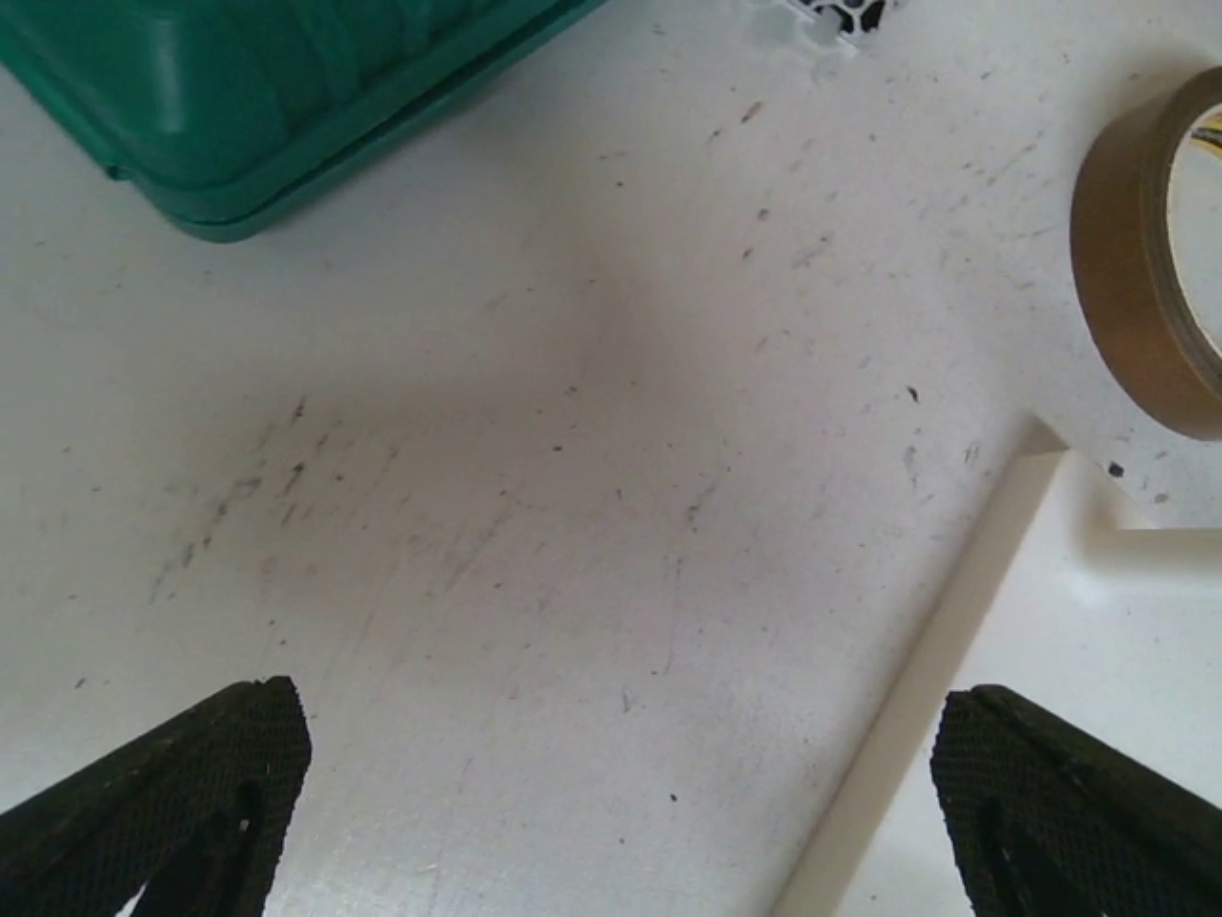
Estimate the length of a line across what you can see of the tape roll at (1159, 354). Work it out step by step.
Actual size ≈ 8.0 cm
Opposite edges: (1146, 104), (1146, 411)
Apparent size = 411 − 104 = 307 px
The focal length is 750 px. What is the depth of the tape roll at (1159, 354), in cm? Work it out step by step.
Depth = focal length × actual size / apparent size = 750 × 8.0 / 307 = 19.5 cm
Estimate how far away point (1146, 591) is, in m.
0.159
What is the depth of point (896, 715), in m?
0.160
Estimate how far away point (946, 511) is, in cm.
17.5
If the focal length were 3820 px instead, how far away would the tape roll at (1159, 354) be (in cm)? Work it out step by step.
Depth = focal length × actual size / apparent size = 3820 × 8.0 / 307 = 99.5 cm
